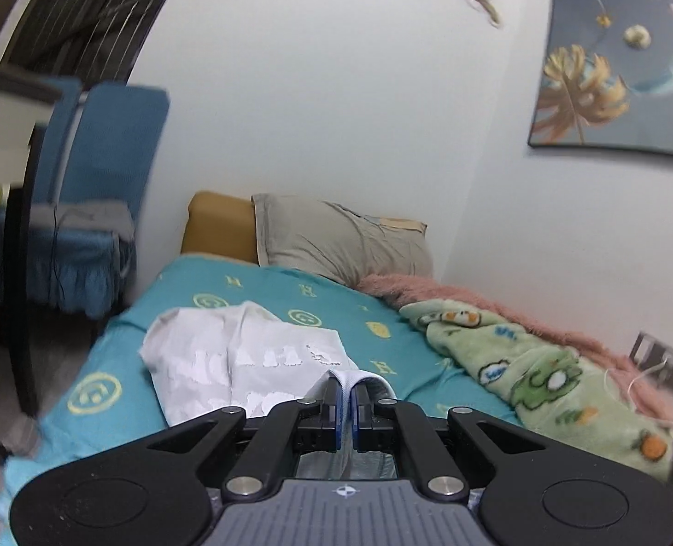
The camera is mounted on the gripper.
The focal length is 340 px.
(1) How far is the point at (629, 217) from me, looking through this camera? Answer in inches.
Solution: Approx. 28.0 inches
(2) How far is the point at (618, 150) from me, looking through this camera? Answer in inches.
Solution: Approx. 29.7 inches
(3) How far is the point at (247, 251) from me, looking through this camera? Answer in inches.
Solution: Approx. 42.6 inches
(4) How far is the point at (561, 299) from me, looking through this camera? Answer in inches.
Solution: Approx. 35.7 inches
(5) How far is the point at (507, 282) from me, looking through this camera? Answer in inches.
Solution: Approx. 45.3 inches
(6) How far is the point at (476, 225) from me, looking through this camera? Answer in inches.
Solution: Approx. 54.6 inches
